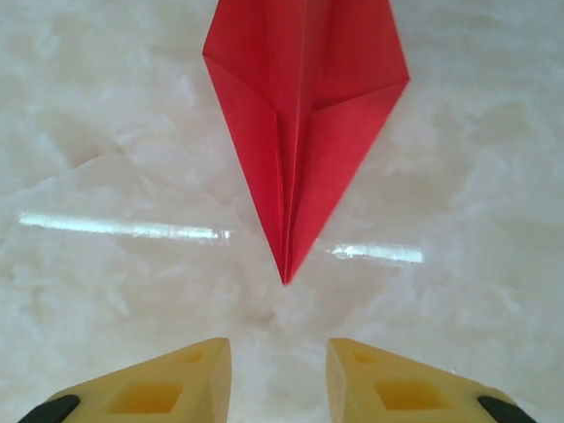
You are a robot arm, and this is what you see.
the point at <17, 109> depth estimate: 21.0 centimeters
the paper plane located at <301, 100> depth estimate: 19.6 centimeters
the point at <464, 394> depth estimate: 6.4 centimeters
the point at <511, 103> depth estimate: 22.2 centimeters
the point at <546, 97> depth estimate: 22.3 centimeters
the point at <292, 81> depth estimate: 19.4 centimeters
